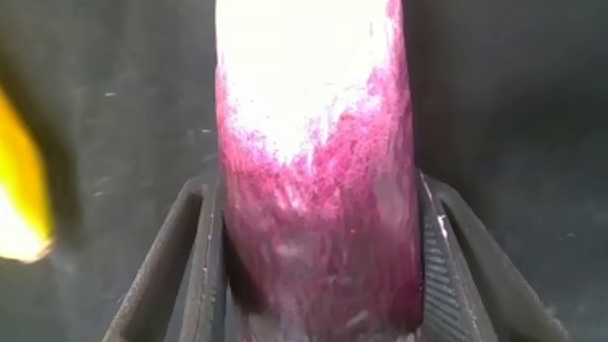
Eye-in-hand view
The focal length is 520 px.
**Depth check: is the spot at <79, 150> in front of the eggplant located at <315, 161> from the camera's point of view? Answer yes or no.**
No

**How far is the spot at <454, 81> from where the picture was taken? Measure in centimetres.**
12.8 centimetres

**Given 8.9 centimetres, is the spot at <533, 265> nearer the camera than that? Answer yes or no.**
No

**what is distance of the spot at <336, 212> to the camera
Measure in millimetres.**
96 millimetres

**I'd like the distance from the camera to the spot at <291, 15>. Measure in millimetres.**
88 millimetres

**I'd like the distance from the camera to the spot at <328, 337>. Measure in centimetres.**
10.3 centimetres

